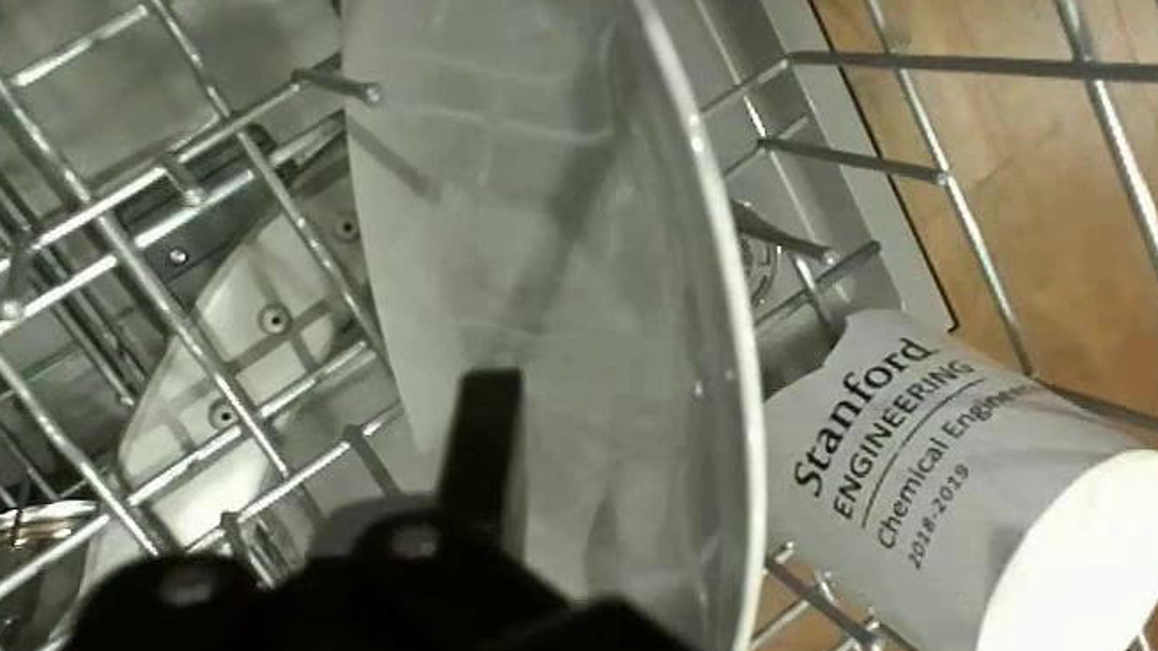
Tell me the width of the white paper cup in the real world. Looks like 0.077m.
How long is the white paper cup in reality? Best guess, 0.113m.
